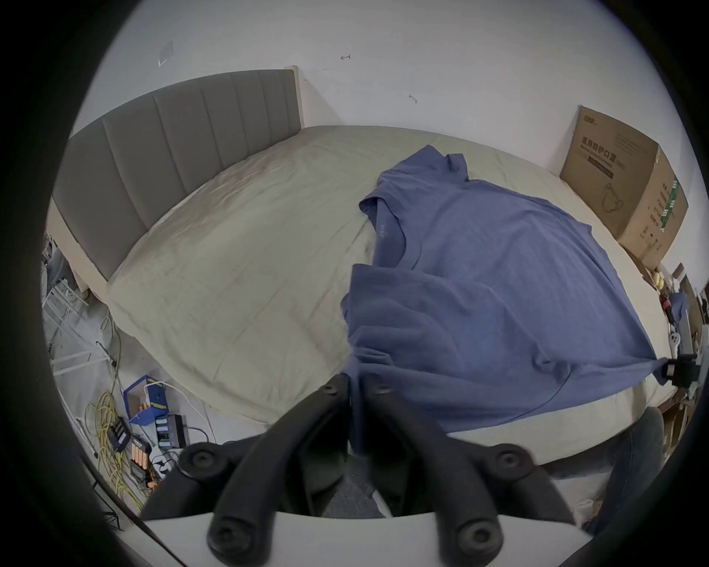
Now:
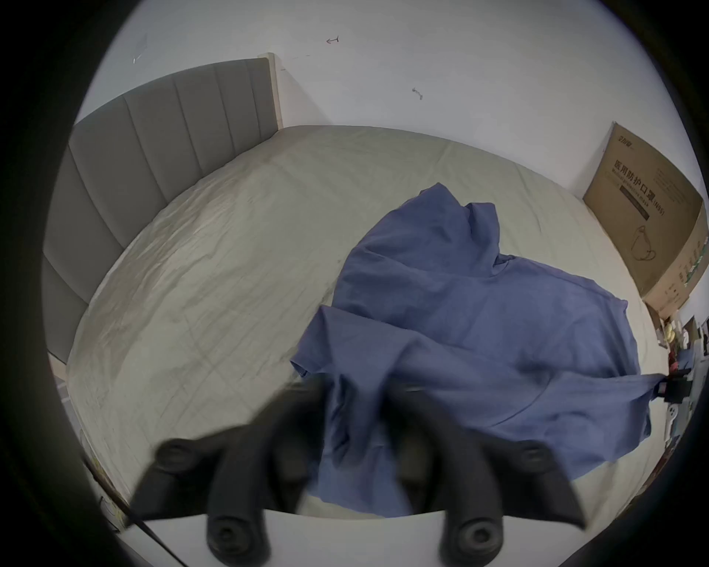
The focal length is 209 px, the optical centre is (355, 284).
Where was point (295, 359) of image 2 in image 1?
[361, 204]
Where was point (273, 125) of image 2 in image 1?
[298, 124]
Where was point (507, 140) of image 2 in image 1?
[487, 131]
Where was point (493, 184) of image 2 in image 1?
[471, 157]
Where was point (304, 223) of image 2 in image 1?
[348, 168]
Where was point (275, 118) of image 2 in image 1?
[299, 119]
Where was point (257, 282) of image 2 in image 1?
[327, 187]
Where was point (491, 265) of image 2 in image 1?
[463, 181]
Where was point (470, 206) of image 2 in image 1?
[448, 156]
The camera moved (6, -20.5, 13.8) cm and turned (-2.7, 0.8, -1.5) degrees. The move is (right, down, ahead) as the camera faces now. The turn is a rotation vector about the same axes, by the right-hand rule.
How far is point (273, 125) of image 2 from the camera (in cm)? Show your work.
In image 1: (298, 124)
Lens distortion: too large to triangulate
Estimated depth ≈ 67.5 cm
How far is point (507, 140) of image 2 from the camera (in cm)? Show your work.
In image 1: (487, 131)
Lens distortion: too large to triangulate
Estimated depth ≈ 55.4 cm
